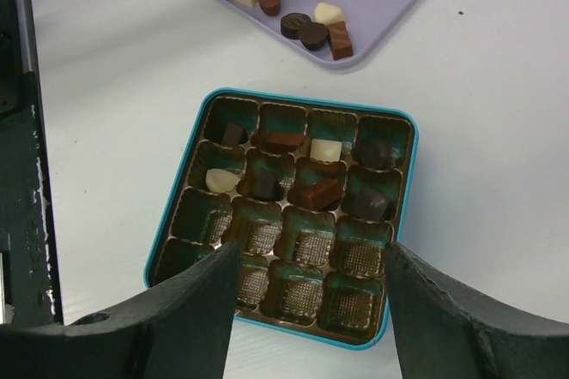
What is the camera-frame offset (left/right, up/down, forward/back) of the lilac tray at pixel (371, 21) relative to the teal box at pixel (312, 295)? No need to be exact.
Right: 61 mm, then up: 265 mm, then forward: 89 mm.
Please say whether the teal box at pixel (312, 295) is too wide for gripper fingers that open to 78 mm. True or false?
True.
